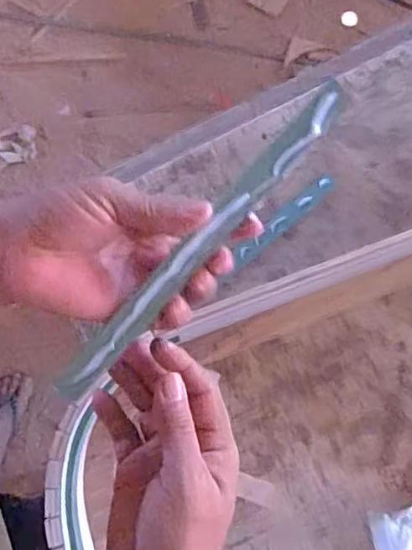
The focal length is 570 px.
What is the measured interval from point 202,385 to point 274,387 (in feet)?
0.70

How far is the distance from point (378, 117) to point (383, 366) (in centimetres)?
27.6

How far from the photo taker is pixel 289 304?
58.2cm

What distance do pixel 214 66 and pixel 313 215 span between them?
108.2 cm

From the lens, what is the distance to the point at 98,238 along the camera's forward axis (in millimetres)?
336

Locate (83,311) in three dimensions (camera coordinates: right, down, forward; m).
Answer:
(-0.075, 0.022, 0.350)

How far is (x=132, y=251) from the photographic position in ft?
1.21

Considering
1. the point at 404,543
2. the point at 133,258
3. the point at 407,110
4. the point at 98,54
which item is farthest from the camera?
the point at 98,54

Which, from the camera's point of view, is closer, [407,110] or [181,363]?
[181,363]

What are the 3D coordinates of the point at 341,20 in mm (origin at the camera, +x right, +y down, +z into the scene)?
(363, -679, 1491)

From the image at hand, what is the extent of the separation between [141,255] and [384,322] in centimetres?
31.6

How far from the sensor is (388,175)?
62.4 centimetres

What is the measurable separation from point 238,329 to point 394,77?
343 mm

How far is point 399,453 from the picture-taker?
0.56 metres

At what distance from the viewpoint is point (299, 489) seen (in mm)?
553

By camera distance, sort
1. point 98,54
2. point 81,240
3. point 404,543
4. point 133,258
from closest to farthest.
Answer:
point 81,240 → point 133,258 → point 404,543 → point 98,54

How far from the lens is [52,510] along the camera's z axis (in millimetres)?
463

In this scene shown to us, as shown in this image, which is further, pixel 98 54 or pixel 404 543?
pixel 98 54

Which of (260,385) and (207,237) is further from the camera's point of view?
(260,385)

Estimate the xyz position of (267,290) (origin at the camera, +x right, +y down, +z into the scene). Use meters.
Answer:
(0.053, 0.012, 0.500)

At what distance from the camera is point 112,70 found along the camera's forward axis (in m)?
1.56

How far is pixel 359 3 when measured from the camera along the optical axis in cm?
149.9

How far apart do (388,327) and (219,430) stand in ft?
0.92
